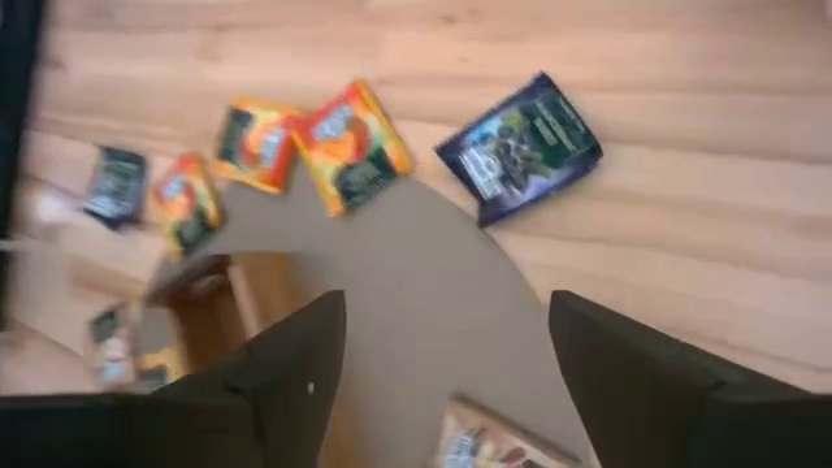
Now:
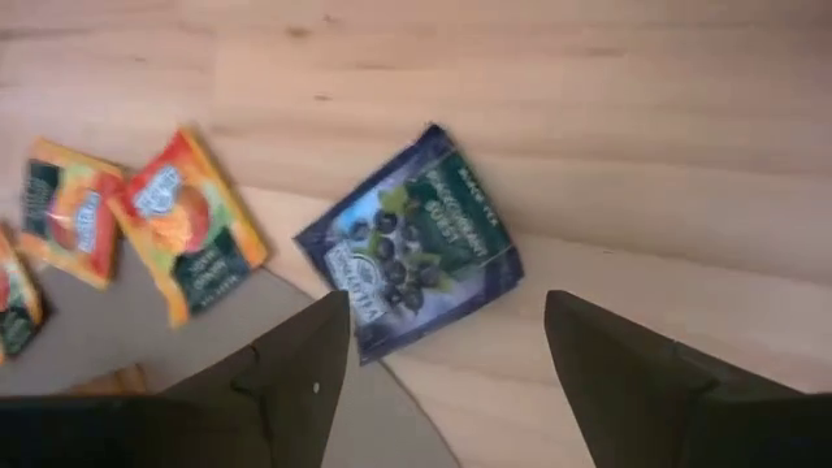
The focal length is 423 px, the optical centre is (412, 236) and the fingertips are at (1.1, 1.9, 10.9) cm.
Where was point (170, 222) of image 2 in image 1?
[339, 144]
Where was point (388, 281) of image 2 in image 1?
[504, 170]
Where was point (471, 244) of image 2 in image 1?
[565, 145]
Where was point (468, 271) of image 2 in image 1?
[561, 162]
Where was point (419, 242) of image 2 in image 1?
[528, 145]
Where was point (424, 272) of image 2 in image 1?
[531, 164]
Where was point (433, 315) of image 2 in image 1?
[535, 192]
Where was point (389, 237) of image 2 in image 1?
[508, 141]
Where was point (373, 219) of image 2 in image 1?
[497, 131]
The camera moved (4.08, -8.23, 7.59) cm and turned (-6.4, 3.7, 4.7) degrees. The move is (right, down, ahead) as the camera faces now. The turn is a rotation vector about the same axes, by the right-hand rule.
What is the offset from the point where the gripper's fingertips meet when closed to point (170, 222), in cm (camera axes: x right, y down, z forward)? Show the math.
In image 1: (339, 144)
Lens distortion: small
With the camera's turn undone = (339, 144) rotated by (6.4, -3.7, -4.7) degrees = (298, 99)
Shift in x = 298 − 170 = 128 px
Pixels from centre = 298 − 412 = -114 px
Depth = (focal length × move right − pixels from centre × move ahead) ÷ shift = (423 × 4.08 − (-114) × 7.59) ÷ 128 = (1725.84 − (-865.26)) ÷ 128 = 2591.1 ÷ 128 = 20.2 cm
Right of the camera = (x − centre x) × depth ÷ focal length = (170 − 412) × 20.2 ÷ 423 = -11.6 cm
Down from the camera = (y − centre y) × depth ÷ focal length = (222 − 236) × 20.2 ÷ 423 = -0.7 cm
Offset = (right, down, depth) − fingertips = (-11.6, -0.7, 20.2) − (1.1, 1.9, 10.9) = (-12.7, -2.6, 9.3) cm
Between the fingers? no
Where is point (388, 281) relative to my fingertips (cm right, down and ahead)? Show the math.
In image 1: (504, 170)
Lens distortion: small
With the camera's turn undone = (504, 170) rotated by (6.4, -3.7, -4.7) degrees = (470, 115)
Shift in y = 115 − 281 = -166 px
Pixels from centre = 115 − 236 = -121 px
Depth = (focal length × move down − pixels from centre × move ahead) ÷ shift = (423 × (-8.23) − (-121) × 7.59) ÷ (-166) = (-3481.29 − (-918.39)) ÷ (-166) = -2562.9 ÷ (-166) = 15.4 cm
Right of the camera = (x − centre x) × depth ÷ focal length = (388 − 412) × 15.4 ÷ 423 = -0.9 cm
Down from the camera = (y − centre y) × depth ÷ focal length = (281 − 236) × 15.4 ÷ 423 = 1.6 cm
Offset = (right, down, depth) − fingertips = (-0.9, 1.6, 15.4) − (1.1, 1.9, 10.9) = (-2.0, -0.3, 4.5) cm
Between the fingers? no
